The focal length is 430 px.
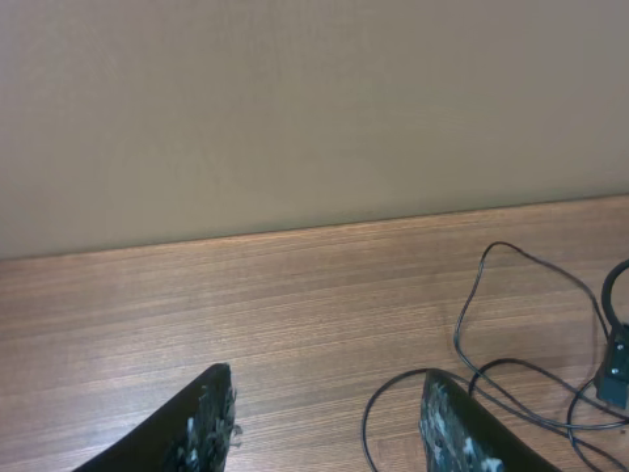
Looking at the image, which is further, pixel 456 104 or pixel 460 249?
pixel 460 249

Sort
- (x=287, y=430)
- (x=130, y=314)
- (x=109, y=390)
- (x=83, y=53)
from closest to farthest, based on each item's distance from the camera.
(x=83, y=53), (x=287, y=430), (x=109, y=390), (x=130, y=314)

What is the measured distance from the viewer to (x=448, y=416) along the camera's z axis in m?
0.073

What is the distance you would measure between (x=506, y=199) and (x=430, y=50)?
0.906ft

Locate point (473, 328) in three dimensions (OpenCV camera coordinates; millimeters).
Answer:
(186, 108, 487)

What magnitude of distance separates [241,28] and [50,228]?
387 mm

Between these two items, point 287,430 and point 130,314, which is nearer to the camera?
point 287,430

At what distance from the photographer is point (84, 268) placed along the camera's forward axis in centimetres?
59.5

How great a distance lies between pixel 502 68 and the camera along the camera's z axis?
43.4 centimetres

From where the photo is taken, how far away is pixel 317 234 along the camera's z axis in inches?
23.33

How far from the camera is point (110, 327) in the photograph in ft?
1.752

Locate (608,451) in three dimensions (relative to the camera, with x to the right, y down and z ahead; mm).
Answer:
(286, 210, 396)

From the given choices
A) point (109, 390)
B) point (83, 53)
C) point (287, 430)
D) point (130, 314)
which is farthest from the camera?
point (130, 314)

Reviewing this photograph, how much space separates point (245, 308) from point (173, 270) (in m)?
0.121

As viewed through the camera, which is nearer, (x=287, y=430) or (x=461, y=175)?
(x=287, y=430)

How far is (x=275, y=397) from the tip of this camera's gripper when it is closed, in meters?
0.394

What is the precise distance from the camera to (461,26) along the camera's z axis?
39.7 cm

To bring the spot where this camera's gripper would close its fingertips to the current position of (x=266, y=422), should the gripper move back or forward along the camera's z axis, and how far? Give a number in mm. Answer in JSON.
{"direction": "forward", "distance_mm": 350}

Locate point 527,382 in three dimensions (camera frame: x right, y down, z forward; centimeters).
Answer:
(22.9, 15.7, 44.4)

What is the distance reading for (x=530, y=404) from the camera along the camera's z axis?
43.0 centimetres

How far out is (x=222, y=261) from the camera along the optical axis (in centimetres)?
57.9

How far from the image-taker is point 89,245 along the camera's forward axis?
610 millimetres

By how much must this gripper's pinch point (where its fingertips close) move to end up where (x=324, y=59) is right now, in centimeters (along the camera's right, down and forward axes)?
(0.7, -20.7, 32.1)

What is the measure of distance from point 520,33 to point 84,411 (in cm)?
60.2

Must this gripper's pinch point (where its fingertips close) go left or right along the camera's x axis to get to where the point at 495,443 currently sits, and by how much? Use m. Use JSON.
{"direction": "right", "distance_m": 0.023}

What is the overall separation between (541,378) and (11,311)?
651 millimetres

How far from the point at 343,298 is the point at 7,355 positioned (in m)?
0.413
